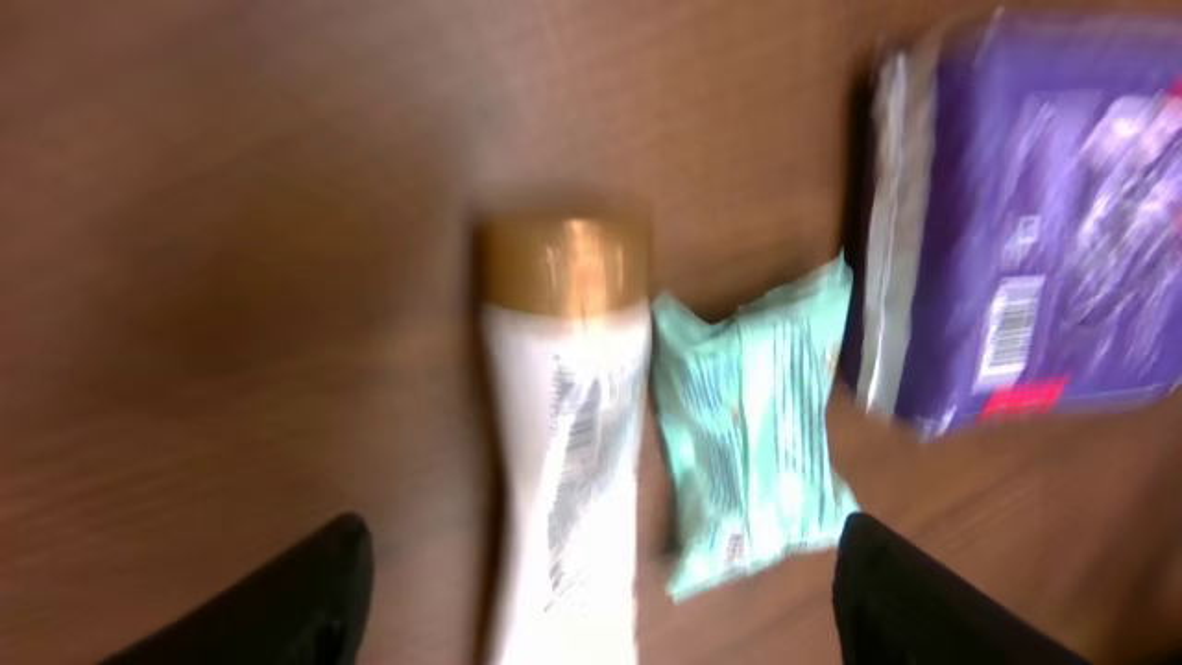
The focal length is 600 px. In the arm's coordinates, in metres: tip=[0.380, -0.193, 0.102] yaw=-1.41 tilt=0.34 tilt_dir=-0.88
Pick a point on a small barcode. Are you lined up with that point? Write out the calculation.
Small barcode: pixel (1016, 302)
Where the gripper would land: (503, 365)
Offset right in the picture ≈ 0.155 m
Offset up in the picture ≈ 0.018 m
Picture right, in the arm's axes = (cos(yaw), sin(yaw)) = (cos(-1.41), sin(-1.41)) = (0.160, -0.987)
Picture up, in the arm's axes = (-sin(yaw), cos(yaw)) = (0.987, 0.160)
Move = offset right · picture right + offset up · picture up = 0.155 · (0.160, -0.987) + 0.018 · (0.987, 0.160) = (0.043, -0.150) m
Target = tip + move = (0.380, -0.193) + (0.043, -0.150) = (0.423, -0.343) m
Distance to move = √(0.043² + (-0.150)²) = 0.156 m
Lined up (within 0.02 m)? 0.156 ≥ 0.02, so no
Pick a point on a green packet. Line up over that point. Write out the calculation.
Green packet: pixel (741, 368)
Where the gripper would land: (503, 365)
Offset right in the picture ≈ 0.074 m
Offset up in the picture ≈ -0.004 m
Picture right, in the arm's axes = (cos(yaw), sin(yaw)) = (cos(-1.41), sin(-1.41)) = (0.160, -0.987)
Picture up, in the arm's axes = (-sin(yaw), cos(yaw)) = (0.987, 0.160)
Move = offset right · picture right + offset up · picture up = 0.074 · (0.160, -0.987) + (-0.004) · (0.987, 0.160) = (0.008, -0.074) m
Target = tip + move = (0.380, -0.193) + (0.008, -0.074) = (0.388, -0.267) m
Distance to move = √(0.008² + (-0.074)²) = 0.074 m
Lined up before moving (within 0.02 m)? 0.074 ≥ 0.02, so no
